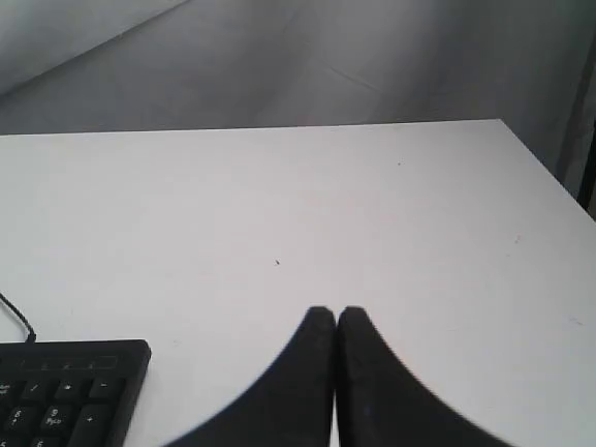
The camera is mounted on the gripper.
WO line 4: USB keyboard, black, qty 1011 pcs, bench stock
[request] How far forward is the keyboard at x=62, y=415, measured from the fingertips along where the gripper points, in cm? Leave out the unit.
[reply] 11.7
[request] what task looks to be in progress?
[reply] No clear task, nothing being handled
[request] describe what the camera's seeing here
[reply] A mostly empty white tabletop with part of a black keyboard and its cable at the lower left, dark gripper fingers at the bottom, and a grey surface behind the table.
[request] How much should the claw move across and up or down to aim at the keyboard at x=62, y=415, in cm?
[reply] left 13.9, down 11.0
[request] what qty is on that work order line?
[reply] The quantity is 1011 pcs.
